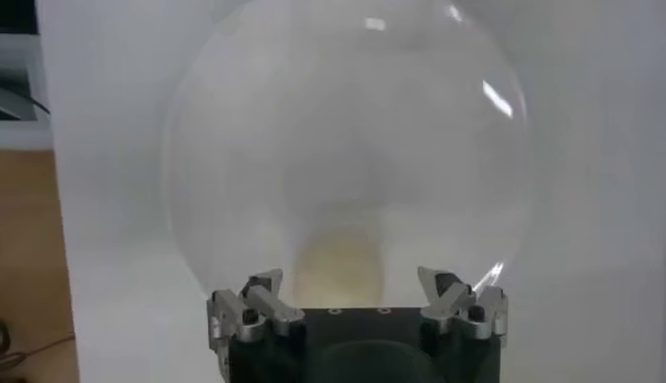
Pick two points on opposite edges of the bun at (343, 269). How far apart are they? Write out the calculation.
True span ≈ 7.6 cm
Opposite edges: (296, 269), (381, 269)
Apparent span = 381 - 296 = 85 px
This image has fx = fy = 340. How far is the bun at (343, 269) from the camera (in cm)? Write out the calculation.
Distance from the camera = focal length * true span / apparent span = 340 * 7.6 / 85 = 30.4 cm
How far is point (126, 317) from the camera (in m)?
0.279
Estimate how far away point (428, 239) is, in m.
0.315
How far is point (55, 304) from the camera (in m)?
0.978
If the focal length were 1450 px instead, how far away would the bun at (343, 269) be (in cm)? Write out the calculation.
Distance from the camera = focal length * true span / apparent span = 1450 * 7.6 / 85 = 129.6 cm
